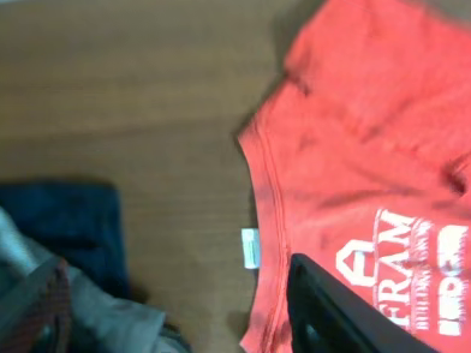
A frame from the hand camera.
Distance between end-effector fingertips and the red shirt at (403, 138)?
about 12.2 in
whats the distance gripper tips -> the small white tag
about 10.2 in
